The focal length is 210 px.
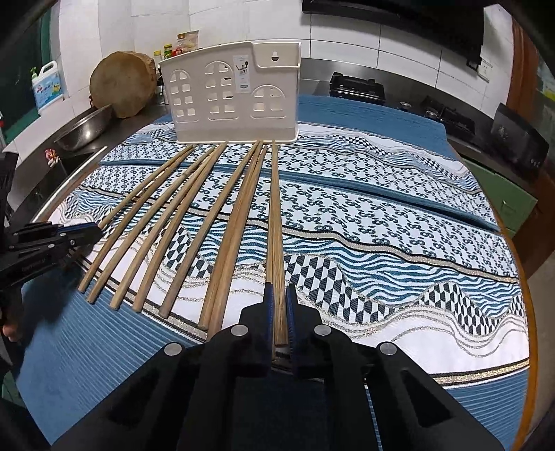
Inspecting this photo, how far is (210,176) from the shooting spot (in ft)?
0.750

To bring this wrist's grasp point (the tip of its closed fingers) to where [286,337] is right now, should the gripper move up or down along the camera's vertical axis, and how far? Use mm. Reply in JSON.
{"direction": "down", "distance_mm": 23}

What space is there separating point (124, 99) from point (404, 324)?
0.983 meters

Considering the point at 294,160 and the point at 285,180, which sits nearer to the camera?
the point at 285,180

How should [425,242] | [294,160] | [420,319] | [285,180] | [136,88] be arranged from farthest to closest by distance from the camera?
[136,88]
[294,160]
[285,180]
[425,242]
[420,319]

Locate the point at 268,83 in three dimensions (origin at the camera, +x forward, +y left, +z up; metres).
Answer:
(0.209, 0.009, 0.183)

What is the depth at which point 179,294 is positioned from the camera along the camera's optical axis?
0.138 metres

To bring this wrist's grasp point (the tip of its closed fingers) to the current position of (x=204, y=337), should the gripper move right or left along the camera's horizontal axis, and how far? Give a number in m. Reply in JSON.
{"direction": "left", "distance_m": 0.047}

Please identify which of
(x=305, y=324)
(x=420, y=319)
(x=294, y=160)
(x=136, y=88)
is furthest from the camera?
(x=136, y=88)

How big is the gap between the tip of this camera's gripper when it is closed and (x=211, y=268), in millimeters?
56

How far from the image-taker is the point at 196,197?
0.205m

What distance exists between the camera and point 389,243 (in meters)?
0.161

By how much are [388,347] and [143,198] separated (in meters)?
0.254

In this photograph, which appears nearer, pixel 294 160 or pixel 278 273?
pixel 278 273

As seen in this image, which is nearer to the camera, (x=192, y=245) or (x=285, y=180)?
(x=192, y=245)

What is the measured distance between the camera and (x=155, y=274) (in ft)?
0.489

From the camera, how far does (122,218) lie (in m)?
0.191

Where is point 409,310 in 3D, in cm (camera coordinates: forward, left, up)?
(12.4, -9.4, -5.3)

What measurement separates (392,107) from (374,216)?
2.175 ft

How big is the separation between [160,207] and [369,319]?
0.215m

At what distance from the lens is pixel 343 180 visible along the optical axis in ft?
0.692

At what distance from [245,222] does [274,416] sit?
14.7cm

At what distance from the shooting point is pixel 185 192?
0.208m

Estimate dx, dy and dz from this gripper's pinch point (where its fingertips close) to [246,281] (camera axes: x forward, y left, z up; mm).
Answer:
(16, 22, 5)

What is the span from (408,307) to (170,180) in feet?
0.894

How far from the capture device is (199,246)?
6.45 inches

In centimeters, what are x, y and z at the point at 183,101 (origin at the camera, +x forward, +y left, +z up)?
(23.7, 13.2, 19.1)
